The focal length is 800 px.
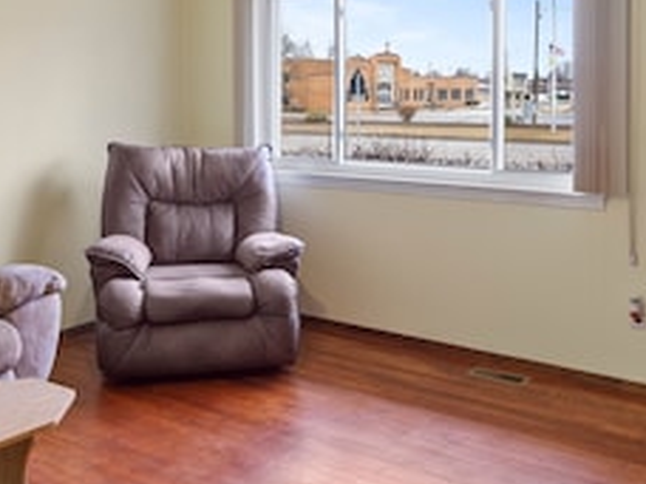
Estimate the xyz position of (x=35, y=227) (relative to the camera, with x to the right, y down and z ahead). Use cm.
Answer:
(-153, -10, 426)

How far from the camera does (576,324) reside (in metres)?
3.80

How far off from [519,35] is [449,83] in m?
0.46

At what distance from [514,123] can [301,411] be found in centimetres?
173

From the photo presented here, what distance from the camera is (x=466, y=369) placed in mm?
3953

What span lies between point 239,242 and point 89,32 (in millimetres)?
1450

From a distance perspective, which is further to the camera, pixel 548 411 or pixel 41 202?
pixel 41 202

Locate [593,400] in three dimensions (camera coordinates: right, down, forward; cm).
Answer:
(116, 65, 359)

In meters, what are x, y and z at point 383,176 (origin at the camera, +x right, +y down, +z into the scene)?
(0.33, -0.38, 4.33)

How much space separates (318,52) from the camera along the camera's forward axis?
4554 mm

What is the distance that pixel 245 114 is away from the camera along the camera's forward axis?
4.64m

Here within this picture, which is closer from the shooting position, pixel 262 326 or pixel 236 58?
pixel 262 326

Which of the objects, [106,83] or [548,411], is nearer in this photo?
[548,411]

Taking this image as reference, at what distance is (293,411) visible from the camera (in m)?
3.46

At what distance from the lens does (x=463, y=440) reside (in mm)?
3210

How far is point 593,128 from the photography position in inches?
138

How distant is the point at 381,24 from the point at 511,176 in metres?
1.12

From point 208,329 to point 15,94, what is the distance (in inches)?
62.8

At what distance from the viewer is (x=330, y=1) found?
14.5 ft

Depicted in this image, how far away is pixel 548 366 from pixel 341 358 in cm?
99

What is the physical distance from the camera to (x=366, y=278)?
14.5 feet
